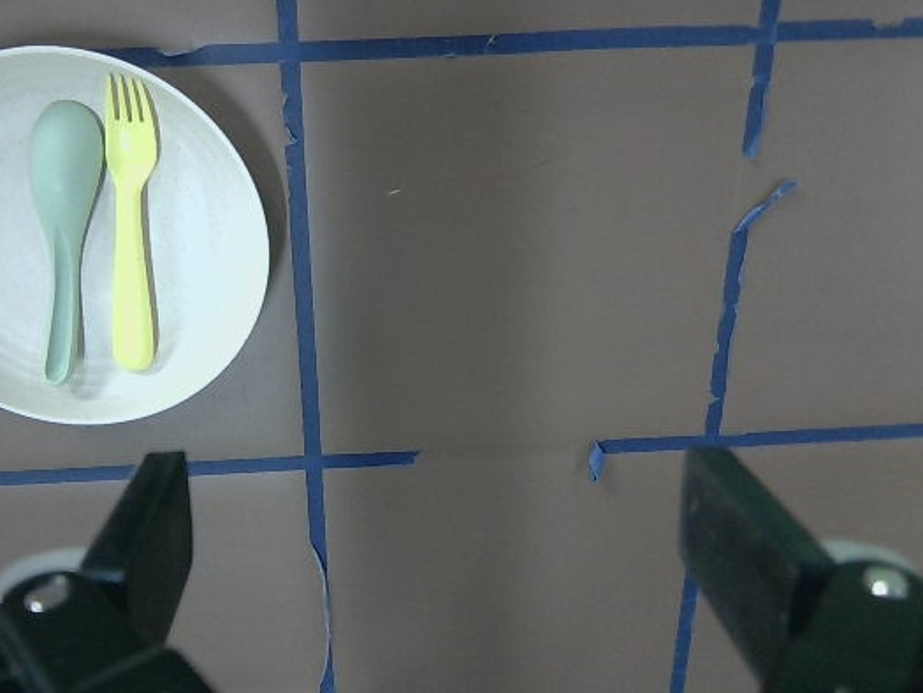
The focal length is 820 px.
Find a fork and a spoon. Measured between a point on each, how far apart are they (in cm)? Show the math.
Fork: pixel (132, 129), depth ≈ 40.2 cm
Spoon: pixel (65, 160), depth ≈ 41.1 cm
Offset across the image ≈ 3.9 cm
Depth offset = 41.1 - 40.2 = 0.9 cm
Total distance = √(offset across the image² + depth offset²) = √(3.9² + 0.9²) = 4.0 cm
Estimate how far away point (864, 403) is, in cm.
48.6
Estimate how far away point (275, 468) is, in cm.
48.7
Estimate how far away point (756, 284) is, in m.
0.457
